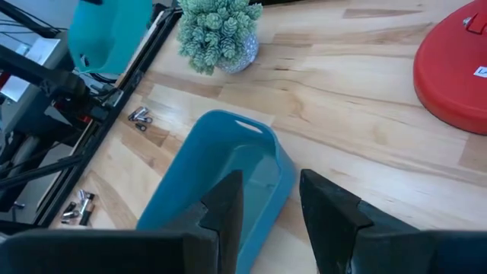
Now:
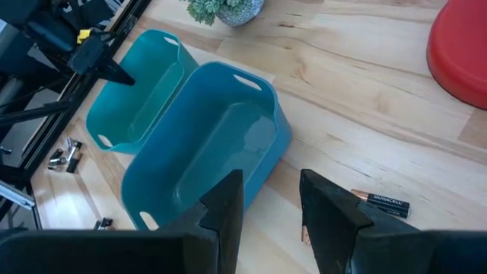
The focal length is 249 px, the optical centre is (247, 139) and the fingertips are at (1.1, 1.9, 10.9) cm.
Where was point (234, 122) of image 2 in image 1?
[240, 164]
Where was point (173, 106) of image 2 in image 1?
[181, 153]
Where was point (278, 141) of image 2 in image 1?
[284, 179]
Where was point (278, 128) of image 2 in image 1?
[282, 167]
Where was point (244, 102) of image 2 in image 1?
[247, 144]
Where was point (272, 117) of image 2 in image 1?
[274, 157]
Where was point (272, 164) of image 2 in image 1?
[280, 203]
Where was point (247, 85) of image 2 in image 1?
[248, 129]
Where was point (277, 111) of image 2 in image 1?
[279, 151]
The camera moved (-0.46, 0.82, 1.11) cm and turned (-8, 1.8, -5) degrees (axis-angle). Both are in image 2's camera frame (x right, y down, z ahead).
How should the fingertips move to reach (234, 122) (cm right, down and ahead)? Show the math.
In image 1: (240, 164)
Lens distortion: small
With the camera's turn undone = (240, 164) rotated by (8, -1.8, 5) degrees = (232, 128)
Shift in y = 128 − 122 = 6 px, too small to triangulate
Estimated depth ≈ 35.2 cm
Right of the camera = (x − centre x) × depth / focal length = (234 − 247) × 35.2 / 249 = -1.8 cm
Down from the camera = (y − centre y) × depth / focal length = (122 − 139) × 35.2 / 249 = -2.4 cm
From the fingertips = (right, down, depth) − fingertips = (-1.8, -2.4, 35.2) − (1.1, 1.9, 10.9) = (-2.9, -4.3, 24.3) cm
Between the fingers? no
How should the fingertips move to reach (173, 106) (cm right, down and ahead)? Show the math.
In image 1: (181, 153)
Lens distortion: small
With the camera's turn undone = (181, 153) rotated by (8, -1.8, 5) degrees = (173, 112)
Shift in y = 112 − 106 = 6 px, too small to triangulate
Estimated depth ≈ 31.4 cm
Right of the camera = (x − centre x) × depth / focal length = (173 − 247) × 31.4 / 249 = -9.3 cm
Down from the camera = (y − centre y) × depth / focal length = (106 − 139) × 31.4 / 249 = -4.2 cm
From the fingertips = (right, down, depth) − fingertips = (-9.3, -4.2, 31.4) − (1.1, 1.9, 10.9) = (-10.4, -6.1, 20.5) cm
Between the fingers? no
